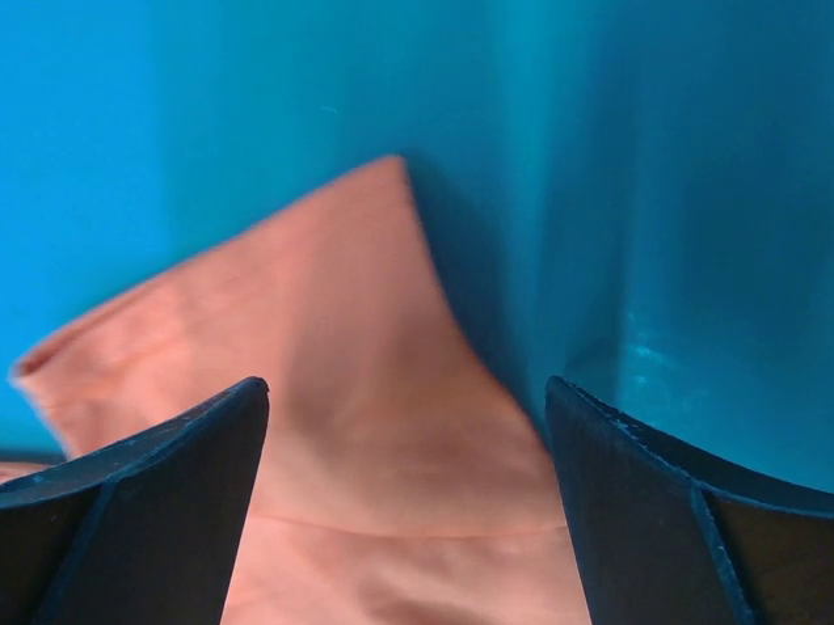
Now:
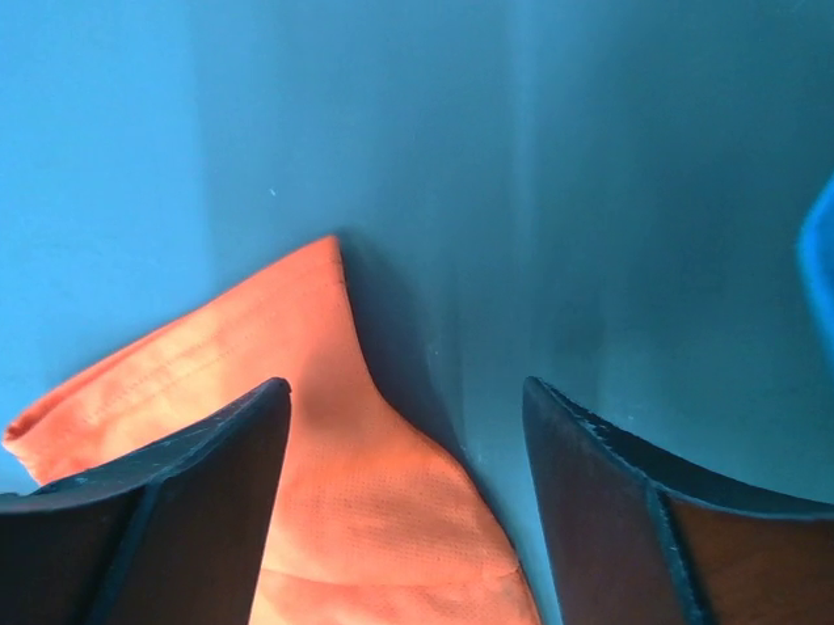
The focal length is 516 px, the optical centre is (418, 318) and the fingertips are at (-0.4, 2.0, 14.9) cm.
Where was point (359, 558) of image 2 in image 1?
[410, 507]
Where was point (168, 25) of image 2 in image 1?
out of view
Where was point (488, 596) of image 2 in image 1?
[547, 548]
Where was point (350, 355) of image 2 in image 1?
[417, 280]
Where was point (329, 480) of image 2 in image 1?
[384, 422]
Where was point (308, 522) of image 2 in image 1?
[358, 467]
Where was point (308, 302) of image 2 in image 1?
[369, 224]
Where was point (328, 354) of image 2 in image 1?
[390, 280]
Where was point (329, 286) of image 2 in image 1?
[395, 206]
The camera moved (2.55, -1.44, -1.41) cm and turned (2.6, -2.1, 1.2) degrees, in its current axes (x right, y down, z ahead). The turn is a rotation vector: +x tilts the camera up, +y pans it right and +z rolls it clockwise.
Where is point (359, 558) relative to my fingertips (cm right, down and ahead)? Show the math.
Match in image 1: (410, 507)
Lens distortion: small
Without the rotation = (410, 507) rotated by (-2.6, 2.1, -1.2) degrees = (433, 534)
Disparity in x = 433 - 359 = 74 px
Pixels from centre = 433 - 418 = 15 px
Depth = (focal length × move right - pixels from centre × move ahead) / disparity = (516 × 2.55 - 15 × (-1.41)) / 74 = (1315.8 - (-21.15)) / 74 = 1336.95 / 74 = 18.1 cm
Right of the camera = (x - centre x) × depth / focal length = (359 - 418) × 18.1 / 516 = -2.1 cm
Down from the camera = (y - centre y) × depth / focal length = (558 - 318) × 18.1 / 516 = 8.4 cm
From the fingertips = (right, down, depth) - fingertips = (-2.1, 8.4, 18.1) - (-0.4, 2.0, 14.9) = (-1.7, 6.4, 3.2) cm
Is that point where the fingertips would close? no
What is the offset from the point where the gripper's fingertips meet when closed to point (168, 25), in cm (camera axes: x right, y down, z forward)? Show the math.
Match in image 1: out of view, so can't triangulate
Depth by eye ≈ 16.1 cm
Right of the camera ≈ -7.9 cm
Down from the camera ≈ -9.3 cm
From the fingertips = (right, down, depth) - fingertips = (-7.9, -9.3, 16.1) - (-0.4, 2.0, 14.9) = (-7.5, -11.3, 1.2) cm
Is that point where the fingertips would close? no
